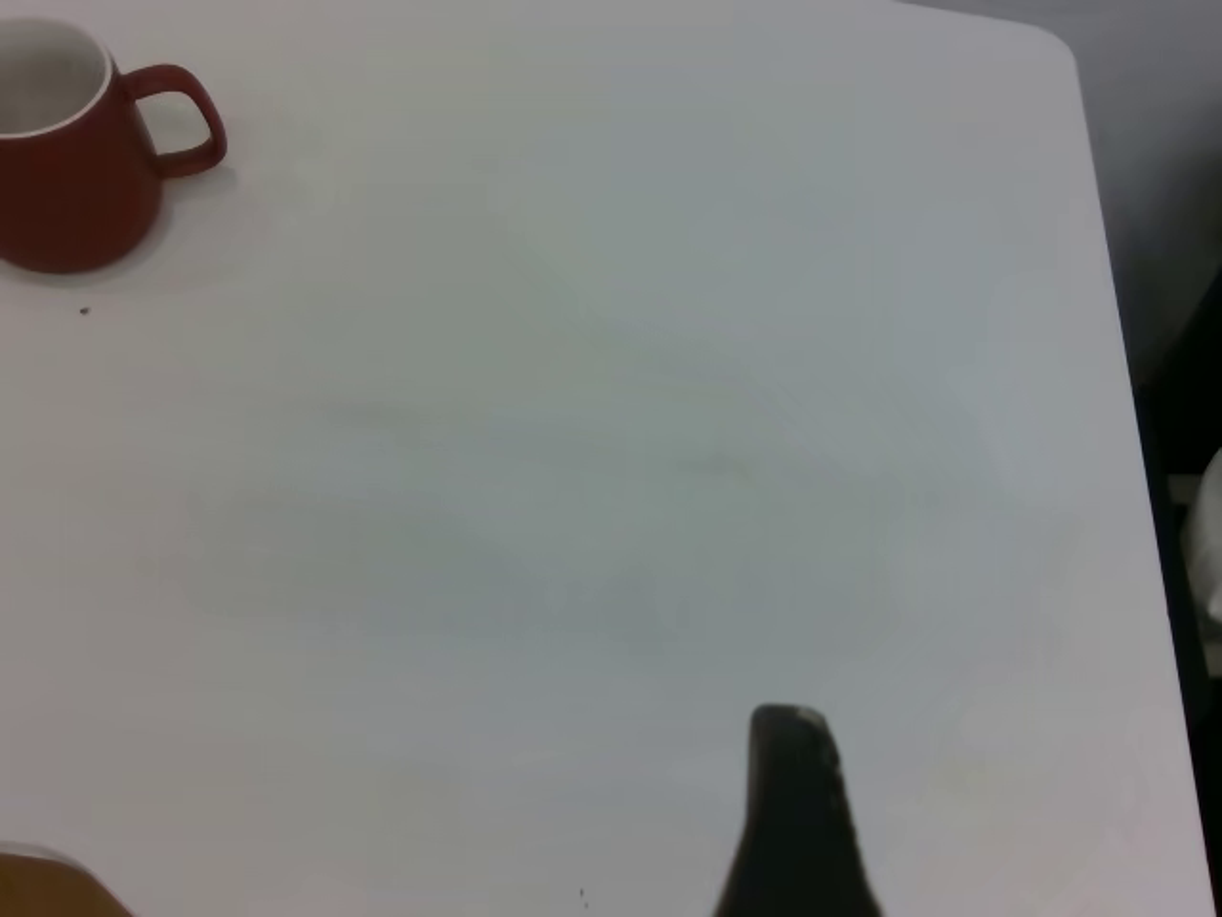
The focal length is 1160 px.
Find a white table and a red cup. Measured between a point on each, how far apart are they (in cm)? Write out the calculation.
White table: at (611, 459), depth ≈ 52.7 cm
Red cup: at (75, 169), depth ≈ 49.2 cm
Difference across the image ≈ 25.6 cm
Depth difference = 52.7 - 49.2 = 3.5 cm
Total distance = sqrt(difference across the image^2 + depth difference^2) = sqrt(25.6^2 + 3.5^2) = 25.8 cm
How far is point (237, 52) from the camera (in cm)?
63.0
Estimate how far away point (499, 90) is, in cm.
63.4
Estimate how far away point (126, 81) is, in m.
0.516
